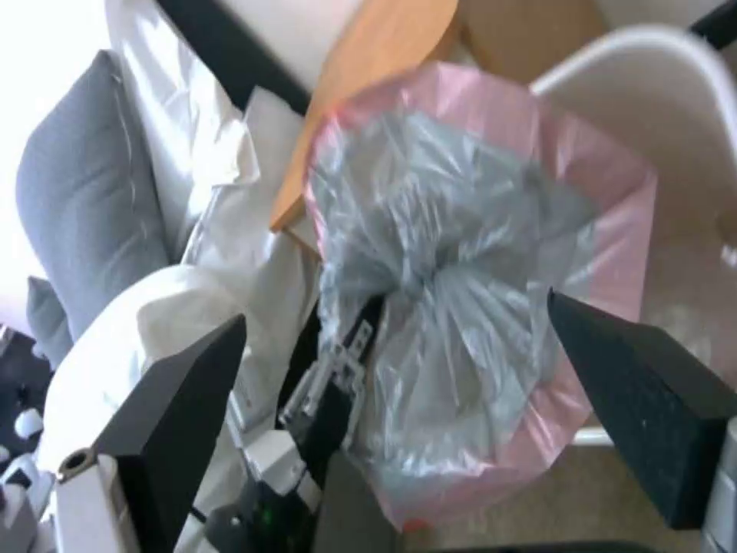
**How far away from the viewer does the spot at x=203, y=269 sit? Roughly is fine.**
Roughly 55 cm.

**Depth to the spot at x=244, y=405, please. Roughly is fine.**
The camera is 49 cm from the spot at x=244, y=405.

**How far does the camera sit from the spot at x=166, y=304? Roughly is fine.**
The camera is 42 cm from the spot at x=166, y=304.

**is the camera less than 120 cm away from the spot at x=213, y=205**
Yep

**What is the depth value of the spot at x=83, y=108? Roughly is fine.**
Roughly 62 cm.

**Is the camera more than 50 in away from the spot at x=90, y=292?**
Nope

